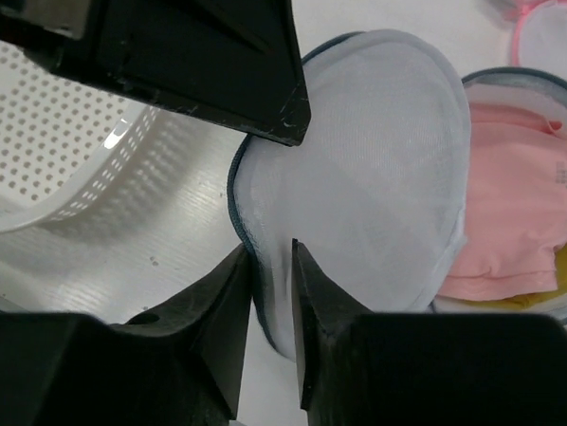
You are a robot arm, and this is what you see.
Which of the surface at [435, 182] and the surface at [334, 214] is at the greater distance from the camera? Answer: surface at [435, 182]
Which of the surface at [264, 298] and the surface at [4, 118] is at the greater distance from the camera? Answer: surface at [4, 118]
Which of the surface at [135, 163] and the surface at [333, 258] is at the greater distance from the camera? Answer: surface at [135, 163]
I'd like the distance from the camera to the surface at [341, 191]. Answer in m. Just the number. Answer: 0.160
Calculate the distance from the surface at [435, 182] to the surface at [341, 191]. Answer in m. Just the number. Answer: 0.068
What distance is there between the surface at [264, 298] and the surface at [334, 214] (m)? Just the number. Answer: 0.047
